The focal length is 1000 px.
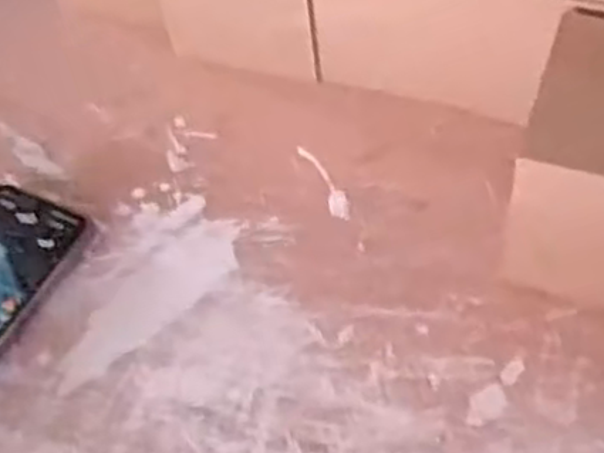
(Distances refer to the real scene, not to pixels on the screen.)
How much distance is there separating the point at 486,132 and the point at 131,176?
23.0 centimetres

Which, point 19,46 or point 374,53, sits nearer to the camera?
point 374,53

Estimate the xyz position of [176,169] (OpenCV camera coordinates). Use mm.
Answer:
(-81, -37, 651)

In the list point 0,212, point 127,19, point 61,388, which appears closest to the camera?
point 61,388

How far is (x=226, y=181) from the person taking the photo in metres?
0.641

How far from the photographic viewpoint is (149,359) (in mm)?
565

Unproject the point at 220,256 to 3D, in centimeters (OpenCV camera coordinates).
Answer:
(-4.8, 1.8, 60.0)

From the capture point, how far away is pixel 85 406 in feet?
1.818

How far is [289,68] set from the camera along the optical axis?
67.8cm

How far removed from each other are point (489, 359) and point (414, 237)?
0.095m

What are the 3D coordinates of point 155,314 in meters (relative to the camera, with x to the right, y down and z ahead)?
(-0.085, 0.051, 0.583)

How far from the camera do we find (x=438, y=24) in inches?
23.89

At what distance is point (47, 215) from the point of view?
2.052 feet

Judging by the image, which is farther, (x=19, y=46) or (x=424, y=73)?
(x=19, y=46)

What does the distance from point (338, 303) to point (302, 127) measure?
0.456 ft

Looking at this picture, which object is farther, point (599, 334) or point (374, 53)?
point (374, 53)

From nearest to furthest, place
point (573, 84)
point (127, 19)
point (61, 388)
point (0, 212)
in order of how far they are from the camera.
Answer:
1. point (573, 84)
2. point (61, 388)
3. point (0, 212)
4. point (127, 19)

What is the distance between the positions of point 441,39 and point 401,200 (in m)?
0.103

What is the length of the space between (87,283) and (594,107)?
30.7cm

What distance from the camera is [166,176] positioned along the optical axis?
2.123 feet

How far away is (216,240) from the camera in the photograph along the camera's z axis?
610 mm

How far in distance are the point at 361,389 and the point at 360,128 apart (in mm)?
189

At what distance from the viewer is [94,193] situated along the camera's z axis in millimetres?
641
